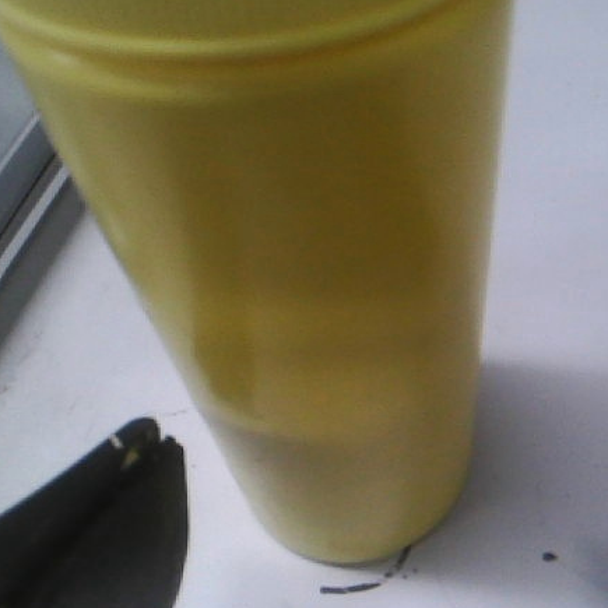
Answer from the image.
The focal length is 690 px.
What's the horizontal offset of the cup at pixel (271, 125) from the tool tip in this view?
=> Close to 14 millimetres to the left.
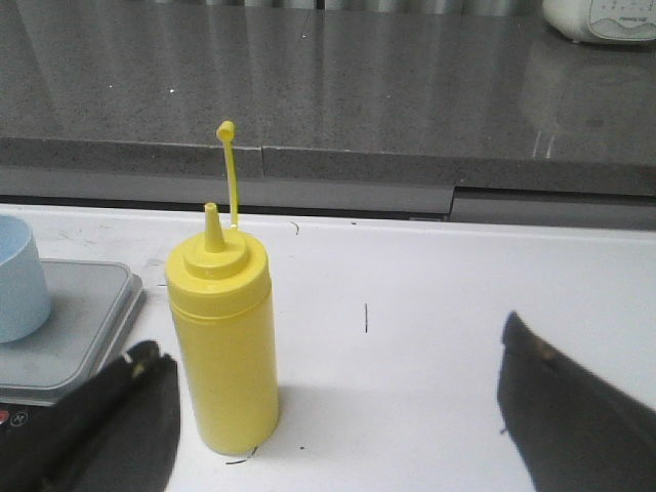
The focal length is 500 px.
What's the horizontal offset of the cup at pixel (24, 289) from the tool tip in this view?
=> Close to 232 millimetres to the left.
